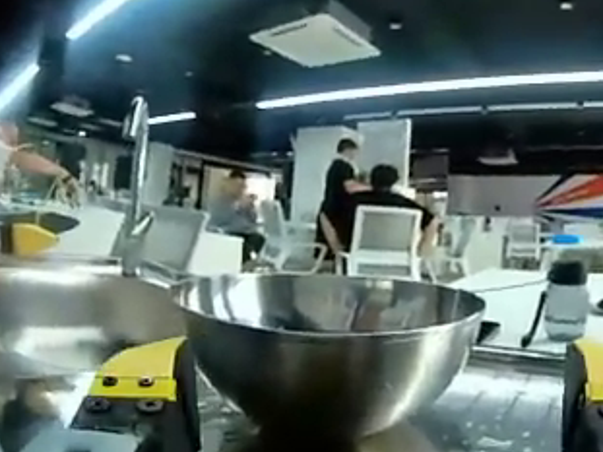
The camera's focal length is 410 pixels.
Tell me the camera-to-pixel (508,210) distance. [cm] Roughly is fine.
473 cm

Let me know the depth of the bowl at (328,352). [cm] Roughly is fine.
17 cm

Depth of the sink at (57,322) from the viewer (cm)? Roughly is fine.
63 cm

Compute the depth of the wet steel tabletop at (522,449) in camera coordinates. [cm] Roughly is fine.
20 cm

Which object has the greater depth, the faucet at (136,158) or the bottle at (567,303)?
The faucet

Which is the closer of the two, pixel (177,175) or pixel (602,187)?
Pixel (602,187)

